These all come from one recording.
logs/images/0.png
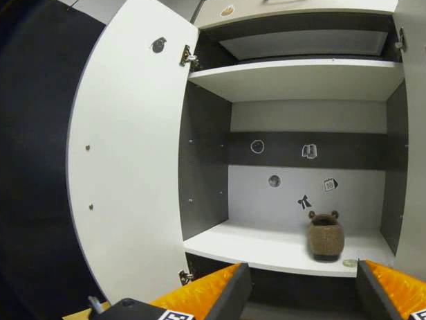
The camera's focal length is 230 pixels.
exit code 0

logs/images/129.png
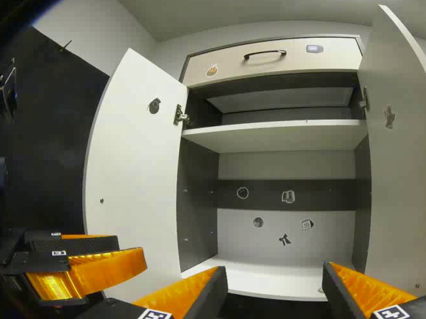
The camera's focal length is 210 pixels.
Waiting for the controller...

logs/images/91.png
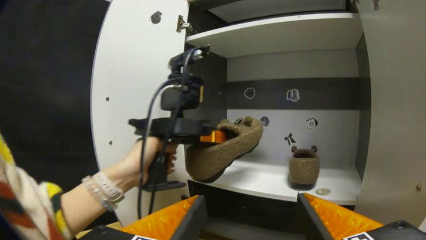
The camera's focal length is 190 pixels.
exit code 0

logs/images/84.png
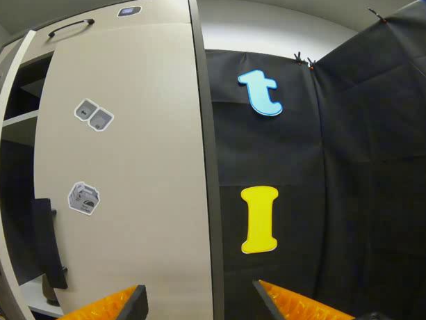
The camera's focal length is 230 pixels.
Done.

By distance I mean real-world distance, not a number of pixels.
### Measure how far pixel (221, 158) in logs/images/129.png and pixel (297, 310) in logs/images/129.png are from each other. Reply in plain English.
They're about 0.694 m apart.

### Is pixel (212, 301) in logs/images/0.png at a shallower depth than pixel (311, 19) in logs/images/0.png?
yes

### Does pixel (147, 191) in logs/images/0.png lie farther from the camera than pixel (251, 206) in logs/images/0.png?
no

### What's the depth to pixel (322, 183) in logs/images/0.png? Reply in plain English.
Somewhere near 0.583 m.

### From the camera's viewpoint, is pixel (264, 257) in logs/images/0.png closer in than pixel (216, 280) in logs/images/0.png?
no

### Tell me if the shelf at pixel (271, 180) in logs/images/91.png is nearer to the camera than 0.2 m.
no

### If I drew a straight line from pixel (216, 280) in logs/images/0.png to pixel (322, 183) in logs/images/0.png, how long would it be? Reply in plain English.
It comes to 0.562 m.

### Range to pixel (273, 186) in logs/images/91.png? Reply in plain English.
I'd estimate 0.432 m.

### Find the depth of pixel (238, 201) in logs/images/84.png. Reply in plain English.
I'd estimate 0.917 m.

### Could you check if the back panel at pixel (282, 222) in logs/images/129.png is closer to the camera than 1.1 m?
yes

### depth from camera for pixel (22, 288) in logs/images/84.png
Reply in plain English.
It's about 0.302 m away.

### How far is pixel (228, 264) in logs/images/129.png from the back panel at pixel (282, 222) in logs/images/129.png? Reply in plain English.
Around 0.254 m.

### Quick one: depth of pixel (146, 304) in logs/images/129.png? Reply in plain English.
Pixel (146, 304) in logs/images/129.png sits about 0.084 m away.

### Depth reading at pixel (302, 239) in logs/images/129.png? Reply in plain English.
The camera is 0.591 m from pixel (302, 239) in logs/images/129.png.

